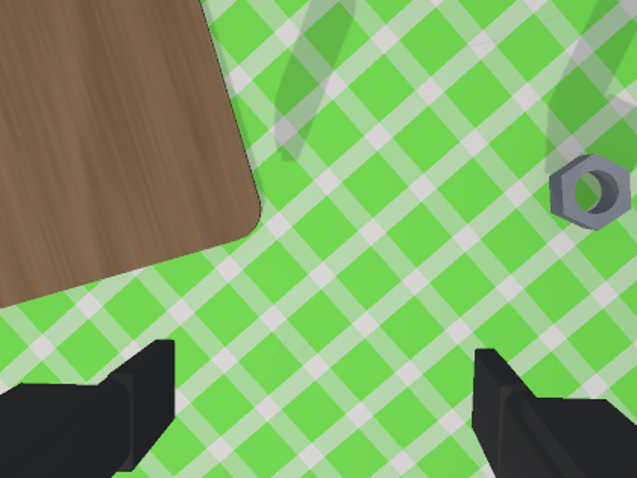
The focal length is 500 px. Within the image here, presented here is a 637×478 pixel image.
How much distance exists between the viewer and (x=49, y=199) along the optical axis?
214 millimetres

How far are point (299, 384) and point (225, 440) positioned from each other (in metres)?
0.04

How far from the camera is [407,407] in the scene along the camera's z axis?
210mm

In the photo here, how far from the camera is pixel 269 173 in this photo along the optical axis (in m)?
0.21

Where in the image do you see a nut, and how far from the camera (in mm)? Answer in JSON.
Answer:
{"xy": [610, 187], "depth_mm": 186}

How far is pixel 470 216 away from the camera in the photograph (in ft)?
0.66

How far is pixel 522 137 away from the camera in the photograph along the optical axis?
19.5cm

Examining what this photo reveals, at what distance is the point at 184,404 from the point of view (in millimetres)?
219

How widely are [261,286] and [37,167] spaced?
10.4 centimetres

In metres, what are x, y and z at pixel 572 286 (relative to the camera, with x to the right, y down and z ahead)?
(0.105, 0.019, 0.199)

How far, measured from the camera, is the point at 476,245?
20.1 cm

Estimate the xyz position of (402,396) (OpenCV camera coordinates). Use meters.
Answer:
(0.036, 0.067, 0.210)

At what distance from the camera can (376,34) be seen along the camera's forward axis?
0.647 feet
